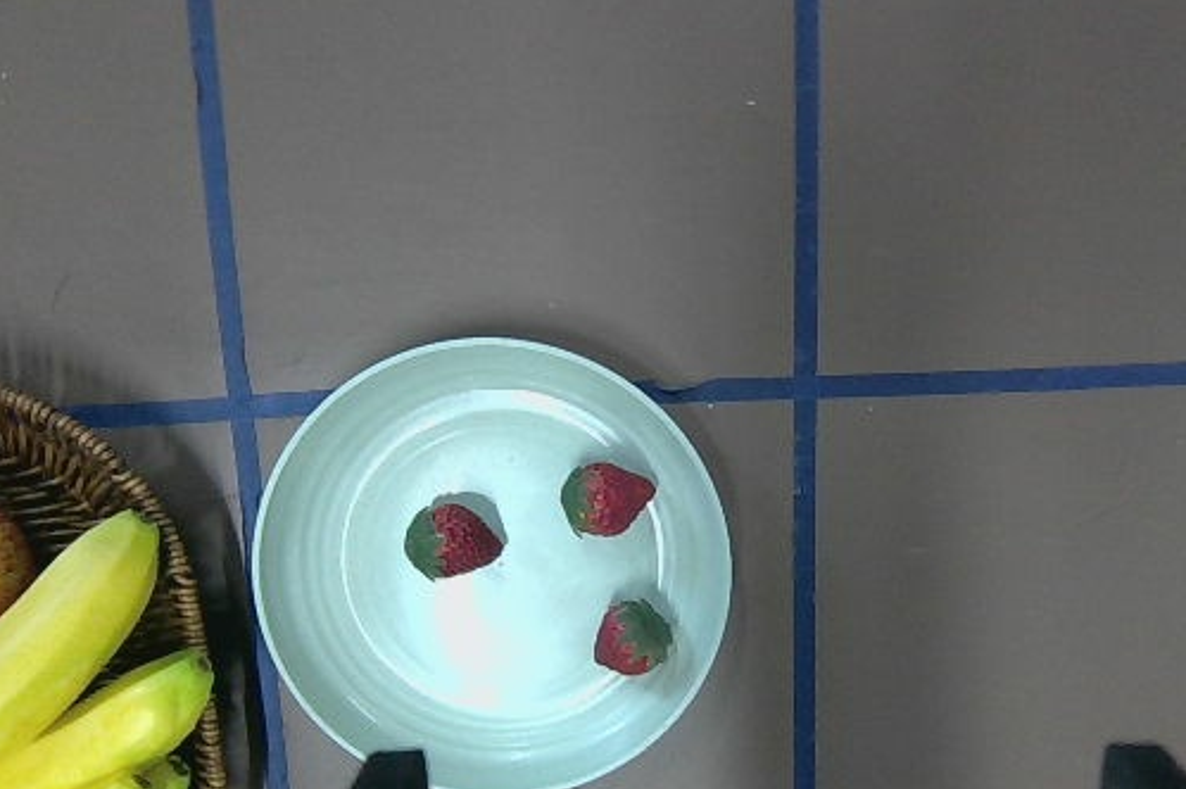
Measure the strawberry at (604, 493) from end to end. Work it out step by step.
Real span: about 3.3 cm
Opposite edges: (575, 530), (624, 469)
Span in the image = sqrt((624 - 575)^2 + (530 - 469)^2) = 78 px
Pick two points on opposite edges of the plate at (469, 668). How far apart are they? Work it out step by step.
Real span: about 19.6 cm
Opposite edges: (273, 469), (712, 663)
Span in the image = sqrt((712 - 273)^2 + (663 - 469)^2) = 480 px
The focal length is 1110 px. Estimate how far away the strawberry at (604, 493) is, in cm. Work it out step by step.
Distance from the camera = focal length * real span / span in the image = 1110 * 3.3 / 78 = 47.0 cm
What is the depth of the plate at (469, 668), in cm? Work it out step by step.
Distance from the camera = focal length * real span / span in the image = 1110 * 19.6 / 480 = 45.3 cm
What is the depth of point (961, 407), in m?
0.474
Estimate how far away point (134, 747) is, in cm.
42.5
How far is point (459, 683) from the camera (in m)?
0.484
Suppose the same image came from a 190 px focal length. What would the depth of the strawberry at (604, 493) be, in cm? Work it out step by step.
Distance from the camera = focal length * real span / span in the image = 190 * 3.3 / 78 = 8.0 cm
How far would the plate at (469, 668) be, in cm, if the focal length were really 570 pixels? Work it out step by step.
Distance from the camera = focal length * real span / span in the image = 570 * 19.6 / 480 = 23.3 cm
